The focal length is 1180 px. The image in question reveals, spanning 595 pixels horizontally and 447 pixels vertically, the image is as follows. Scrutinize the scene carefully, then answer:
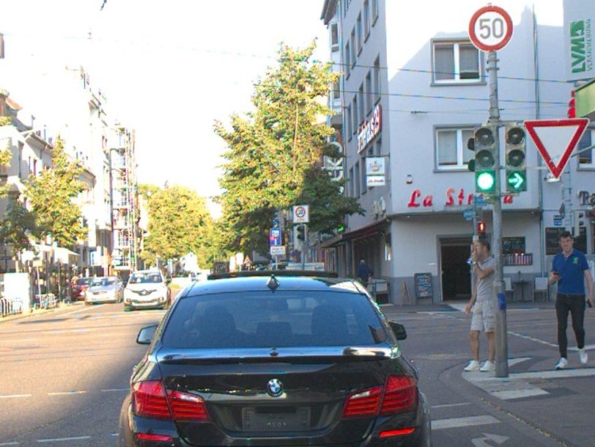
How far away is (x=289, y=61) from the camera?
47596mm

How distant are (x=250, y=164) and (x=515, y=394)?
34.9 m

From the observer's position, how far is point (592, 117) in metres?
15.2

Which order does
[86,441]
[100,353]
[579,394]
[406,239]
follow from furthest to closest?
[406,239] → [100,353] → [579,394] → [86,441]

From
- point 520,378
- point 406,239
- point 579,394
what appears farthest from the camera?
point 406,239

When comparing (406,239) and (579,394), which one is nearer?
(579,394)

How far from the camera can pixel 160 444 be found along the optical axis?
19.8ft

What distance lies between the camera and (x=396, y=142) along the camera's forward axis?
1755 inches

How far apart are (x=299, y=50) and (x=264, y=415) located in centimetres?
4260

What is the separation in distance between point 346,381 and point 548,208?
1574 inches

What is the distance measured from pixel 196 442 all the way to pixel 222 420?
0.18 metres

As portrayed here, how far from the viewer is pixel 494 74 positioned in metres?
44.8

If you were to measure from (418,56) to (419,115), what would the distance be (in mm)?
2108

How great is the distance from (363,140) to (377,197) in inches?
205

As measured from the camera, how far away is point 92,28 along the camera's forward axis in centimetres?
2231

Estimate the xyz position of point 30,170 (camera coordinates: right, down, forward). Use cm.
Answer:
(-1778, -336, 7884)

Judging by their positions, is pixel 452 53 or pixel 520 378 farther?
pixel 452 53

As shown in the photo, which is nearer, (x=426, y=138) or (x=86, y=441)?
(x=86, y=441)

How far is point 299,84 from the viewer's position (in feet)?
159

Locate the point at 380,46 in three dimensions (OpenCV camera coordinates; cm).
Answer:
(331, -667, 4725)

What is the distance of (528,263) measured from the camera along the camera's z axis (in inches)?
1754

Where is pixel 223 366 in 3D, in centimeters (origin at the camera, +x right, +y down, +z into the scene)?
(-38, 70, 606)

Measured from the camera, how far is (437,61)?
45121 mm
